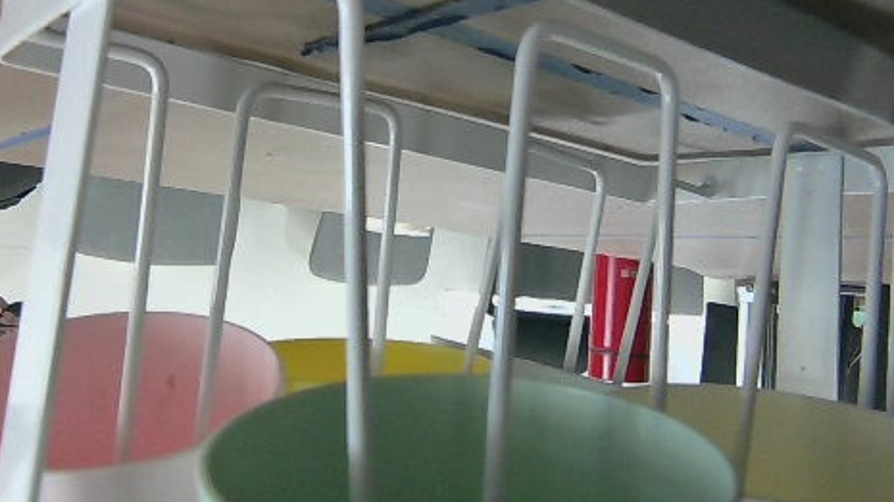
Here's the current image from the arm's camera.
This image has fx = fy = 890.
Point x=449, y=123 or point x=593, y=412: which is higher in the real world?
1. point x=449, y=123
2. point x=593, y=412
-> 2.
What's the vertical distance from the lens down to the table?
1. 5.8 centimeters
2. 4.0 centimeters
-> 1.
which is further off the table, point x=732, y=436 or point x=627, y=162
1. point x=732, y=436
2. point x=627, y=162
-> 1.
